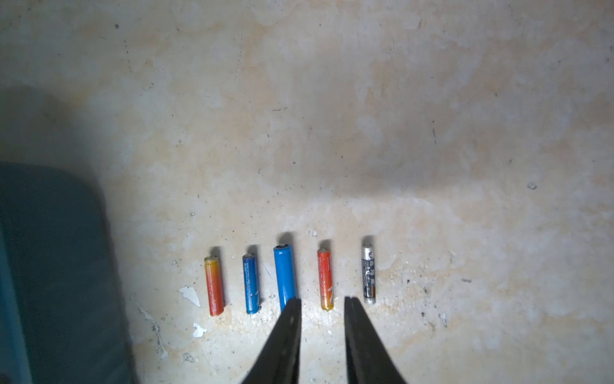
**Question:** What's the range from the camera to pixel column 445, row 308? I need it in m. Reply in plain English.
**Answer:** The depth at pixel column 445, row 308 is 0.175 m.

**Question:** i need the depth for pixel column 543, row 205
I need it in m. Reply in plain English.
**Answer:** The depth at pixel column 543, row 205 is 0.170 m.

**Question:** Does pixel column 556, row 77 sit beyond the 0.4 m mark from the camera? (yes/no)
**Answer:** no

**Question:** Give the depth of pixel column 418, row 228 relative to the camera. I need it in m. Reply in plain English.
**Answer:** From the lens, pixel column 418, row 228 is about 0.173 m away.

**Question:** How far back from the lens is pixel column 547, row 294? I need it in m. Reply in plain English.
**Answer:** The distance between the lens and pixel column 547, row 294 is 0.172 m.

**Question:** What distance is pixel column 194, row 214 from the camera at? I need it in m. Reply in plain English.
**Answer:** Pixel column 194, row 214 is at a depth of 0.176 m.

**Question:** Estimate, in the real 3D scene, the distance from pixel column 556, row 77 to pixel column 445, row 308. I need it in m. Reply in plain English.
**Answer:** As the crow flies, pixel column 556, row 77 to pixel column 445, row 308 is 0.191 m.

